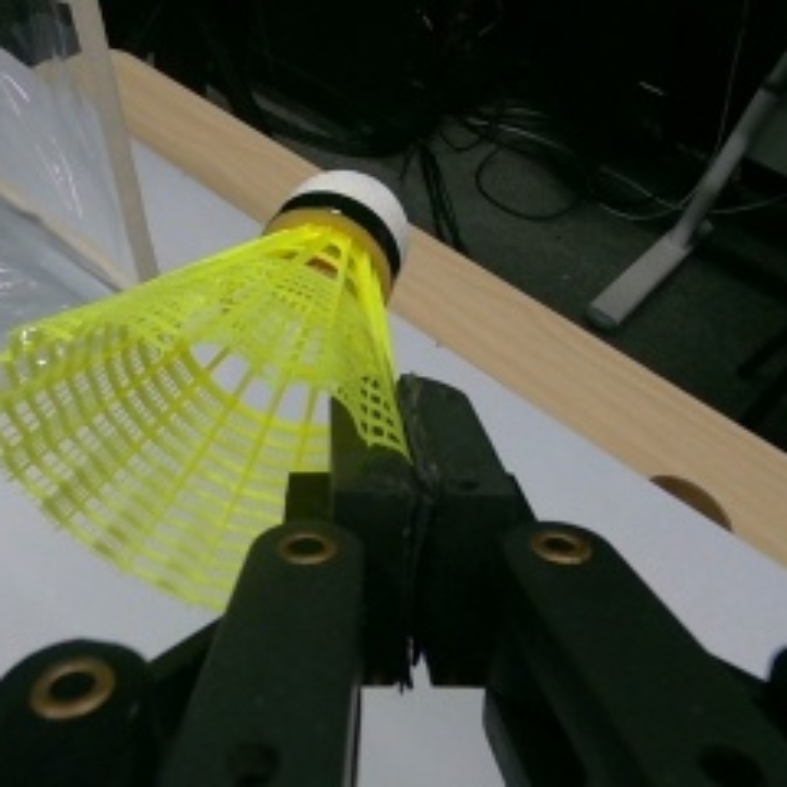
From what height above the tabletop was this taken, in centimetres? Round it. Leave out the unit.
26
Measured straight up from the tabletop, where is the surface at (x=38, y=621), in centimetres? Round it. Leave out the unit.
0
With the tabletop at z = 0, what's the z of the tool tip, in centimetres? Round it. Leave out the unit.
17
